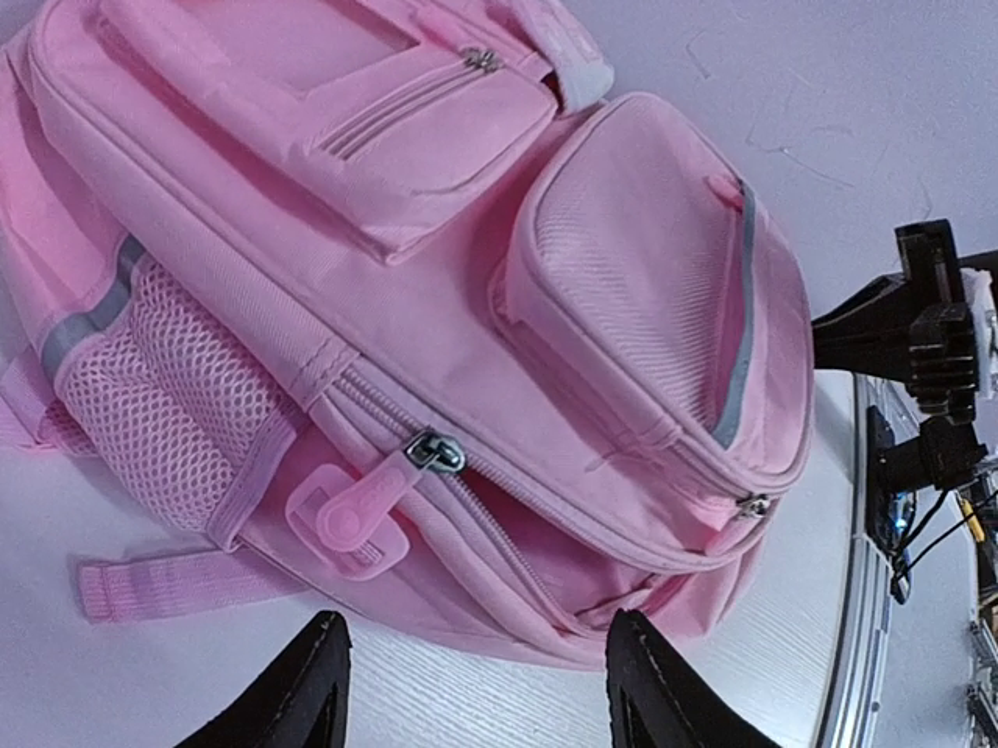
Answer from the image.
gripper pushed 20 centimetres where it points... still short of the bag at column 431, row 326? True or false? False
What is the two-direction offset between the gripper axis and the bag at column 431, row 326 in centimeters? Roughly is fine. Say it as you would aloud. Left by two centimetres, then up by three centimetres
